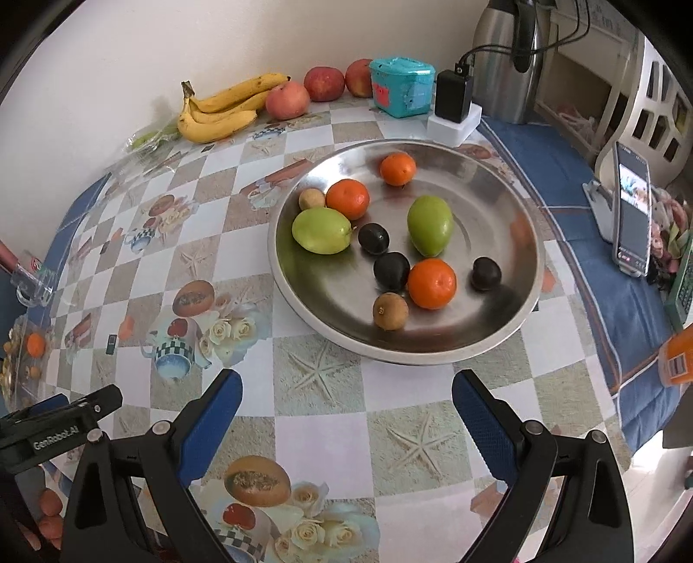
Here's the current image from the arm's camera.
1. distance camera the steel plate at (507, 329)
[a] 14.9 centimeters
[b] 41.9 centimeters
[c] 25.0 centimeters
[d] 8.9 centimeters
[a]
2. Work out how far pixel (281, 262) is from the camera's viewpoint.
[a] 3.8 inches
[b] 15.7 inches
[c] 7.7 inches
[c]
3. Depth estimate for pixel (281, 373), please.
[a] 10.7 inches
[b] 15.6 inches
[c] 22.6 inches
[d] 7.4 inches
[d]
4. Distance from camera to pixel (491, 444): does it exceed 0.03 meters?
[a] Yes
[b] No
[a]
